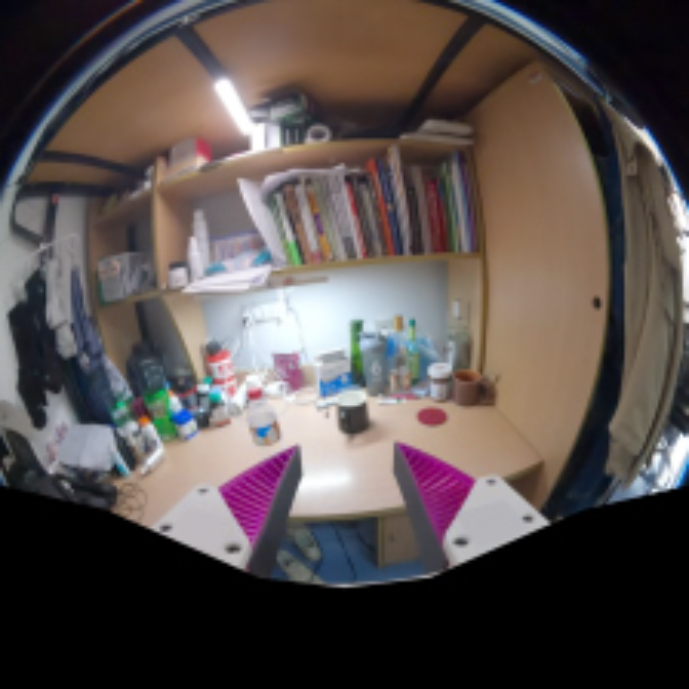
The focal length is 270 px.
Prompt: Now find how far the point at 459,216 is from the bookshelf near 355,216.
Response: Around 32.4 centimetres

Prompt: Now find how far the point at 232,287 is from the point at 173,456.
Response: Around 55.4 centimetres

Prompt: Now find how far the point at 321,364 is from the point at 333,358.
Response: Around 5.2 centimetres

